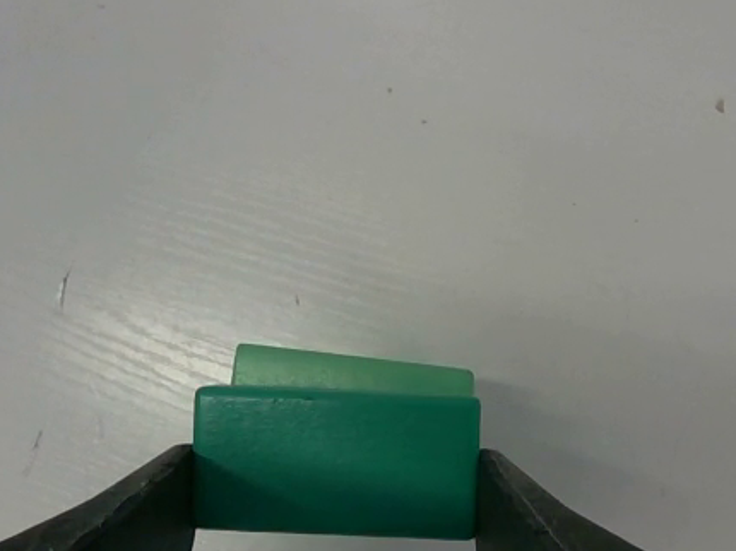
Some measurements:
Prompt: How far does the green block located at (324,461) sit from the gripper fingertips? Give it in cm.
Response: approx 1.1 cm

